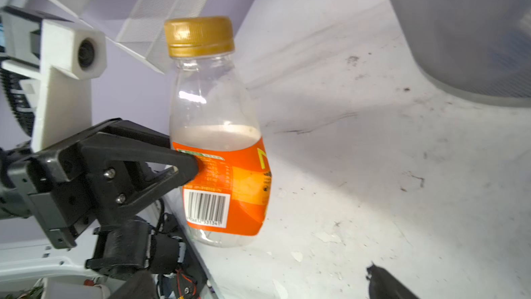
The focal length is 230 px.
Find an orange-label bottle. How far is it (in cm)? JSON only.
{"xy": [226, 197], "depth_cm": 17.1}
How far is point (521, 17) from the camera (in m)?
0.136
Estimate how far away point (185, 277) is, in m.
0.401
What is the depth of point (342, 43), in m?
0.371
